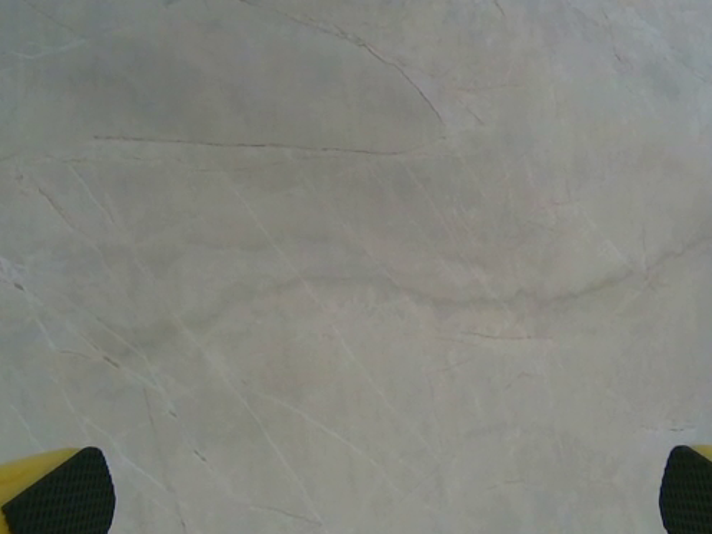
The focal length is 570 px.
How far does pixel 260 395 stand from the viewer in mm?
183

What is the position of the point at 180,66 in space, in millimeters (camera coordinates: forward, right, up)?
(176, -54, 62)

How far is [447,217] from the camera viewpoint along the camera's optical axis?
210 mm

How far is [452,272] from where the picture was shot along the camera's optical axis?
0.688 ft

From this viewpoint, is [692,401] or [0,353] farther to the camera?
[692,401]

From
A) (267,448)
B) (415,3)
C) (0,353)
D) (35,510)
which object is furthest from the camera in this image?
(415,3)

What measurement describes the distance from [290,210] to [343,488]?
9.6 cm

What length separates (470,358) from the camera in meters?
0.211

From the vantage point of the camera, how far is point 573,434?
22.9cm

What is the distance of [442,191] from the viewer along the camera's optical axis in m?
0.209

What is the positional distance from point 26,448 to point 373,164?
137mm

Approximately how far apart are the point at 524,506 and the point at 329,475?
0.275ft

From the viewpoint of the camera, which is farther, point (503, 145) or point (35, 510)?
point (503, 145)

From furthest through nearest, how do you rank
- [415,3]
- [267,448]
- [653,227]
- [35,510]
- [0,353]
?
[653,227], [415,3], [267,448], [0,353], [35,510]

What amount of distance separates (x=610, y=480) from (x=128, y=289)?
206 mm

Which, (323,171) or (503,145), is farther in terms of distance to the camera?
(503,145)

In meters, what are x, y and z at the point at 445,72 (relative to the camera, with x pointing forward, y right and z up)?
(0.211, 0.034, 0.074)

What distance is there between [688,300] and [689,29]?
5.13 inches

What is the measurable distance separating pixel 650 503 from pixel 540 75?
19.3cm

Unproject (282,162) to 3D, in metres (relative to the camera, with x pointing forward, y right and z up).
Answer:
(0.187, -0.024, 0.034)

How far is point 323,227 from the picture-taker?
7.56 inches

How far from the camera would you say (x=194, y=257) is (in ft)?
0.579

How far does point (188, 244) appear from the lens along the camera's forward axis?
0.577 ft
